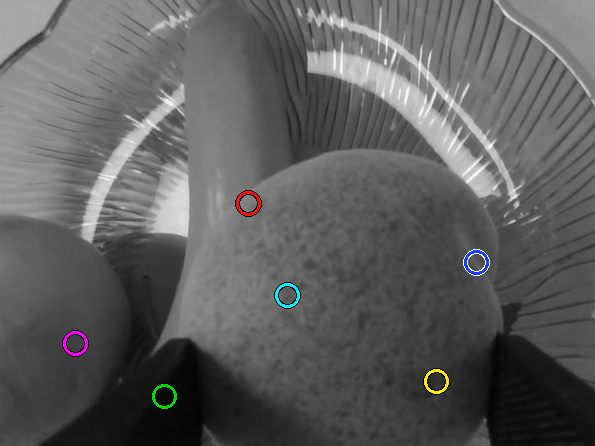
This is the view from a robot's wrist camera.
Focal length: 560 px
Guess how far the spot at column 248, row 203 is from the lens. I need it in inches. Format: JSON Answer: {"answer_in": 4.5}
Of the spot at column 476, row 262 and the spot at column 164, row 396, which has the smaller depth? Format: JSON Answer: {"answer": "spot at column 164, row 396"}
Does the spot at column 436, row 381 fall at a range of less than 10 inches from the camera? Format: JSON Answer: {"answer": true}
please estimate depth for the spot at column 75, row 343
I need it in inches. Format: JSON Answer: {"answer_in": 7.1}
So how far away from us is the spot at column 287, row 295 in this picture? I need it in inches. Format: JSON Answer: {"answer_in": 3.9}
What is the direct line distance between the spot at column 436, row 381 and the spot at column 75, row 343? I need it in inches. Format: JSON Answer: {"answer_in": 5.0}
